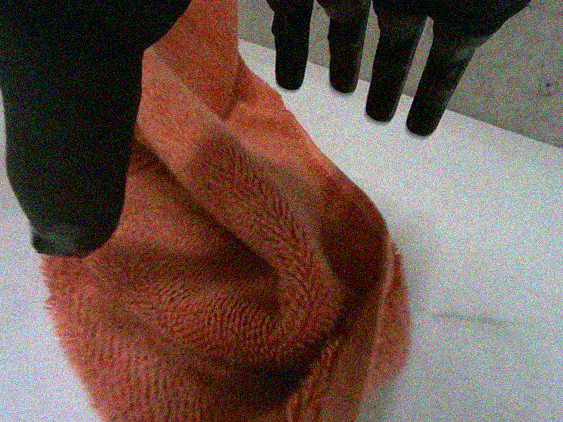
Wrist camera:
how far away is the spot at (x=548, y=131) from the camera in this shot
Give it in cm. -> around 52.6cm
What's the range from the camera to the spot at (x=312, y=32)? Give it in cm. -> around 70.0cm
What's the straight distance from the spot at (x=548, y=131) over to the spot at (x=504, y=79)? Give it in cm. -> around 10.4cm
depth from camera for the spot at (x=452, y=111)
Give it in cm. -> around 59.7cm
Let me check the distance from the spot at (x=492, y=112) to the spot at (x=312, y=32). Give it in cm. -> around 37.1cm
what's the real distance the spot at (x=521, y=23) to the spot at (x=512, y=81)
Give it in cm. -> around 8.0cm
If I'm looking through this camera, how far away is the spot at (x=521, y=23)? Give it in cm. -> around 50.5cm
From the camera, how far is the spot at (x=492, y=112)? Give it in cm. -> around 56.3cm
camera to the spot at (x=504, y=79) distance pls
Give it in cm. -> around 53.9cm
